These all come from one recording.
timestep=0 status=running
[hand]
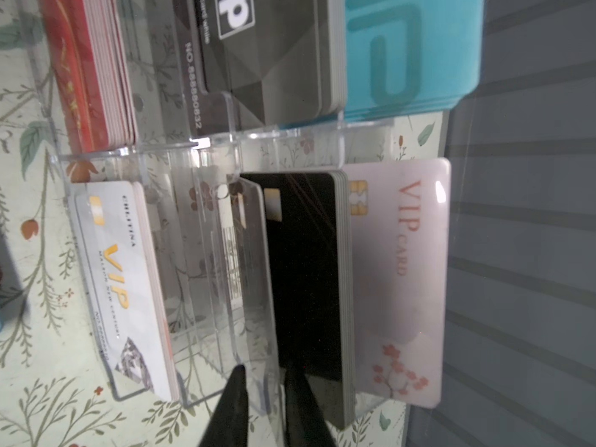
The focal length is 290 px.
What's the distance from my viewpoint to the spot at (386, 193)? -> 3.9 inches.
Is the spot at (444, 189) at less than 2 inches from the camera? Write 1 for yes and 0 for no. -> 0
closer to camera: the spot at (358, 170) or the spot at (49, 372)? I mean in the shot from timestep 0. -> The spot at (358, 170).
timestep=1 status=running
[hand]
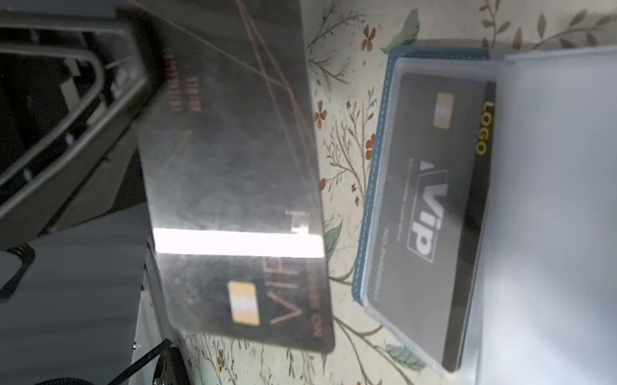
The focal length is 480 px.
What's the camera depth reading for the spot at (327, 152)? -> 10.0 inches.
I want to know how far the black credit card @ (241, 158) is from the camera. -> 4.9 inches.
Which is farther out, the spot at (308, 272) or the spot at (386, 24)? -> The spot at (386, 24).
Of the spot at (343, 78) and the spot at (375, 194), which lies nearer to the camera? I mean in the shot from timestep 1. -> The spot at (375, 194).
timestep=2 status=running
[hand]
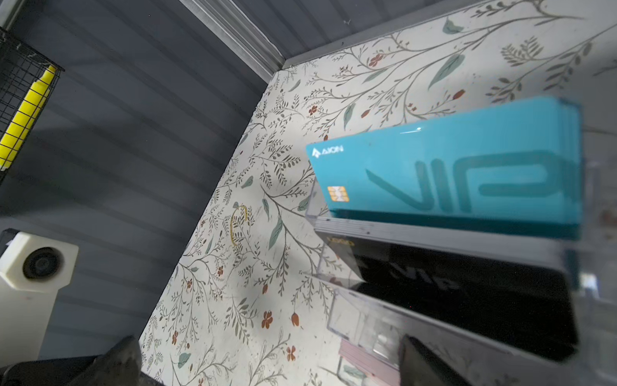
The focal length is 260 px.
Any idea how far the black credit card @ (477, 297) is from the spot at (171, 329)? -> 16.8 inches.
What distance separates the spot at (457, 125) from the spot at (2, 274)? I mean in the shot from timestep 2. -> 9.5 inches.
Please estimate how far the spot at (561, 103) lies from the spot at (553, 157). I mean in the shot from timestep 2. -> 0.5 inches.
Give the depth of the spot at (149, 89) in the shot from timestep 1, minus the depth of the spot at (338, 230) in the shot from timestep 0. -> 1.6 inches.
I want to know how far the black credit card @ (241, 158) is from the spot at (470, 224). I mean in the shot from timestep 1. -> 2.7 inches.
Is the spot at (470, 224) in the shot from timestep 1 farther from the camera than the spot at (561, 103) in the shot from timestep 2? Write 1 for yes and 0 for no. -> 1
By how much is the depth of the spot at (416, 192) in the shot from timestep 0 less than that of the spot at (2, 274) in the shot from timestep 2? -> 1.3 inches.
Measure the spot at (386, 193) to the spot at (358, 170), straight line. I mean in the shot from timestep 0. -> 0.5 inches.
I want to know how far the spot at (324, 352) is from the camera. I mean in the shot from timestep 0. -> 3.9 inches.
